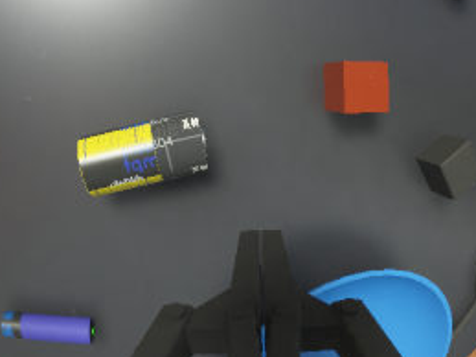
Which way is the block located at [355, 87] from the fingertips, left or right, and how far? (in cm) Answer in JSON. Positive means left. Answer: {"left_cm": -4.2}
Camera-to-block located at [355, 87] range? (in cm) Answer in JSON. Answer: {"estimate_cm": 15.6}
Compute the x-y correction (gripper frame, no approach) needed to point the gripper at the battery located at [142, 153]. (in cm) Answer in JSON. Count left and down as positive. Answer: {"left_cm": 4.5, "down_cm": -1.4}
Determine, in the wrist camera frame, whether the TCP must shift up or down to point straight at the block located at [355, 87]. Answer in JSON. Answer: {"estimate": "up"}
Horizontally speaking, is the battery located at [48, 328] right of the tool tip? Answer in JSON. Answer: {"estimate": false}
